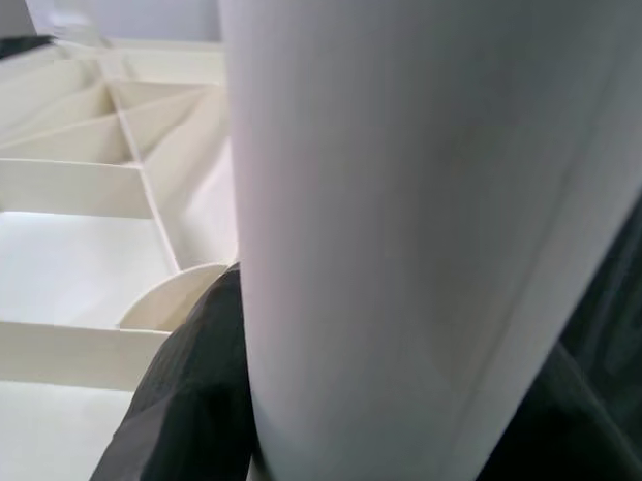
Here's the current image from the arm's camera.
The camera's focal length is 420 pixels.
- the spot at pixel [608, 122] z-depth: 4.7 cm
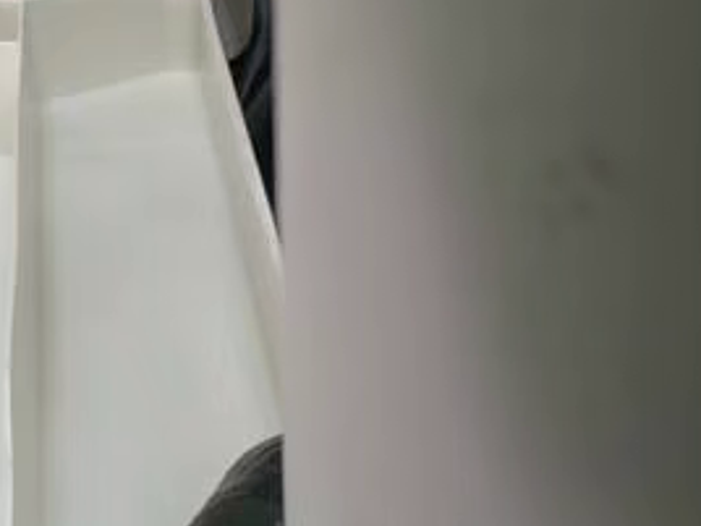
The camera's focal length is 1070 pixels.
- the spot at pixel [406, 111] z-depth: 5.3 cm
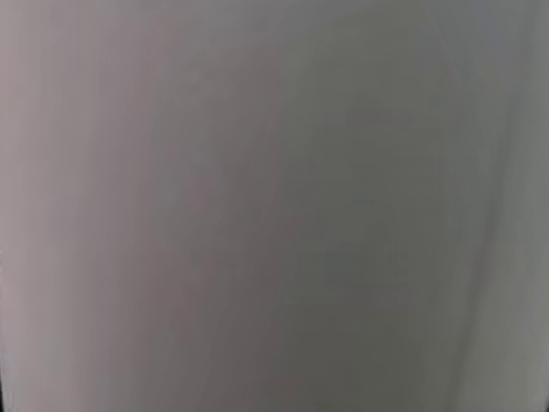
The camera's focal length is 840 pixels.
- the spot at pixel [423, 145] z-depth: 5.6 cm
